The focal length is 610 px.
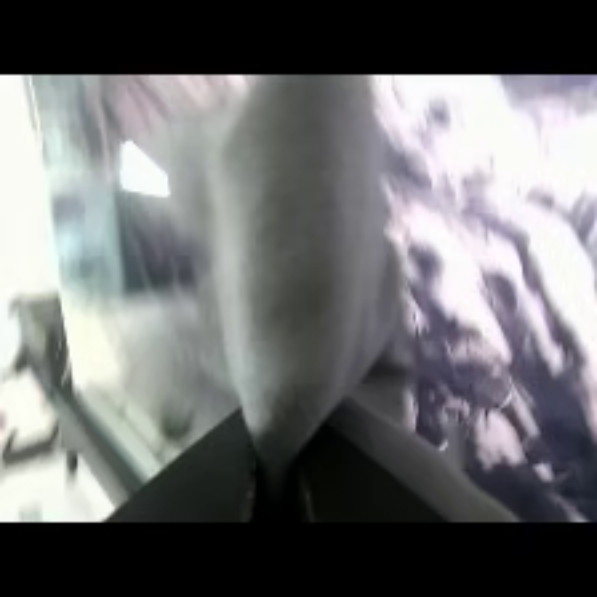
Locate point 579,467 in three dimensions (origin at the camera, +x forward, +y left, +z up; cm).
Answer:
(27.4, -14.2, -6.1)

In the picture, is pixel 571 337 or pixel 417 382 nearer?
pixel 571 337

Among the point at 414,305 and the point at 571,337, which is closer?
the point at 571,337

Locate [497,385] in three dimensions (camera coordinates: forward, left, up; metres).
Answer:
(0.303, -0.117, -0.027)

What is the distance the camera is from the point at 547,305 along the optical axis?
0.871 feet

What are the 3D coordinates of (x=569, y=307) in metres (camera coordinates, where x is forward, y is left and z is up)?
(0.257, -0.129, 0.010)

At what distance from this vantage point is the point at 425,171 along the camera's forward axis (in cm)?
30.1

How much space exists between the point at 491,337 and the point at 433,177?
8.3cm

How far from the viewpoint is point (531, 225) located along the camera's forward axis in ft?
0.852

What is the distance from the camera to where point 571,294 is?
254mm

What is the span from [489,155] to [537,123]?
2.7 cm

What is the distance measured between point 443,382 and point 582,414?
7.8 cm

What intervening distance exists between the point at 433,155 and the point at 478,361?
104mm

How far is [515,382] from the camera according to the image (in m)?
0.293

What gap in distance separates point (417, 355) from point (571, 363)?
94 millimetres

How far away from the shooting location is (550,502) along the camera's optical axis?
0.292 meters

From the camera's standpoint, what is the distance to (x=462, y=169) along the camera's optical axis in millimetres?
282

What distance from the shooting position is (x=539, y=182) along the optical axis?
250mm

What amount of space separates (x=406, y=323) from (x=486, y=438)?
0.245ft

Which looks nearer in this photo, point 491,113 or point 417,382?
point 491,113

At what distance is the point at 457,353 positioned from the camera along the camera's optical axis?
32.0 cm
